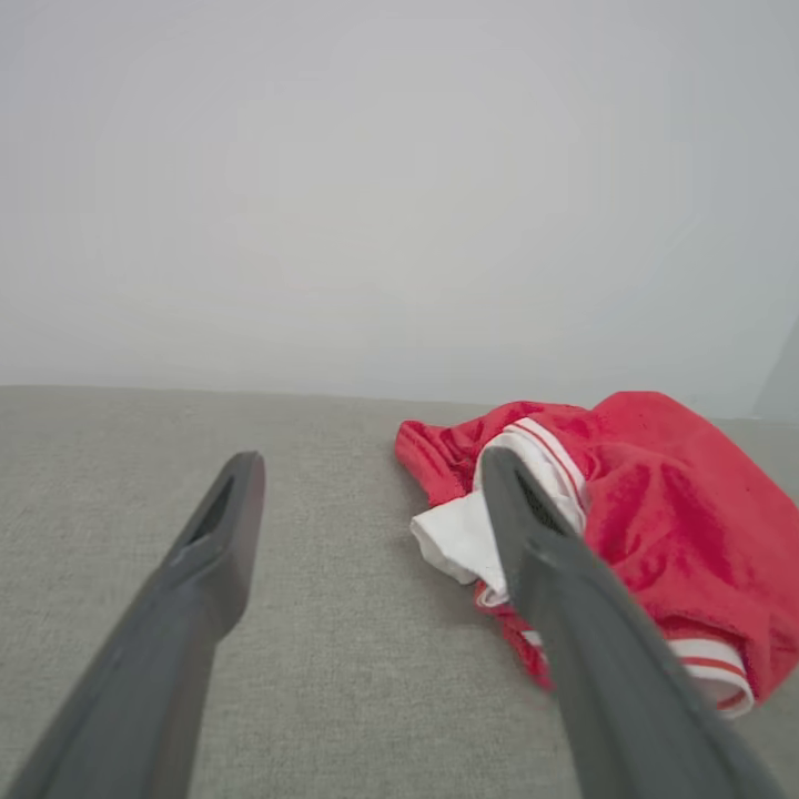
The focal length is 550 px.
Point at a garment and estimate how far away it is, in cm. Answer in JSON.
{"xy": [687, 519], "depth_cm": 23.7}
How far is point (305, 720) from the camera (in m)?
0.22
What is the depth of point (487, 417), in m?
0.37
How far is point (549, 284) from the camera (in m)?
0.64
